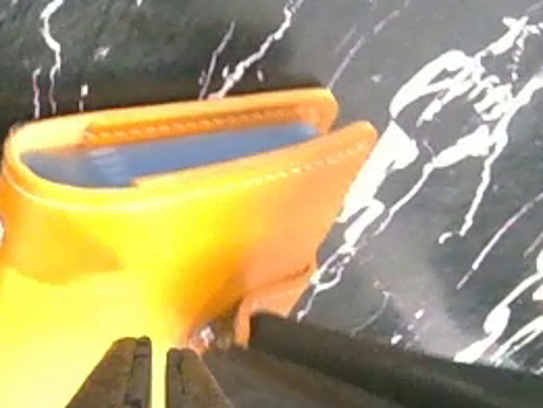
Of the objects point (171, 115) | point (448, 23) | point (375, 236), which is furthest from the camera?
point (375, 236)

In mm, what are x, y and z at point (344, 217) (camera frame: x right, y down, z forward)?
(18, 4, 233)

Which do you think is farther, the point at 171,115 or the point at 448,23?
the point at 448,23

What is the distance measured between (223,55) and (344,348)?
60mm

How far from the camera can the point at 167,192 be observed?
14.5 cm

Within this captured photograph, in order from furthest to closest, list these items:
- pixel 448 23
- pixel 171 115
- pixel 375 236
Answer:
pixel 375 236, pixel 448 23, pixel 171 115

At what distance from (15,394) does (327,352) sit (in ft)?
0.204

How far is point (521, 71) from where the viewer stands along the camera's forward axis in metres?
0.227

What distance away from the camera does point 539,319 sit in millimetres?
398

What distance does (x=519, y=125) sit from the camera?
24.7 centimetres

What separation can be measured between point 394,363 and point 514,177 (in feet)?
0.387

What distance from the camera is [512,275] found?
33.7cm

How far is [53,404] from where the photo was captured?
0.586 feet

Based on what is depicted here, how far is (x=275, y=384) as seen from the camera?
0.172 metres

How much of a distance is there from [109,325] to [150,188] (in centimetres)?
3.4

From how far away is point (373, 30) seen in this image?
0.595ft

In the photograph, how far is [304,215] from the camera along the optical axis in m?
0.178

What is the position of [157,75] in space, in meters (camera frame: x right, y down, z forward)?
(-0.020, -0.022, 0.157)

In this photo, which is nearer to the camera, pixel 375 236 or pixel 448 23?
pixel 448 23

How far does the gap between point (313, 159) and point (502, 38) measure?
6.8 cm

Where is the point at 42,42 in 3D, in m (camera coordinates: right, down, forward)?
(-0.035, -0.025, 0.137)

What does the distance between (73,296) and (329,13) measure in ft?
0.230
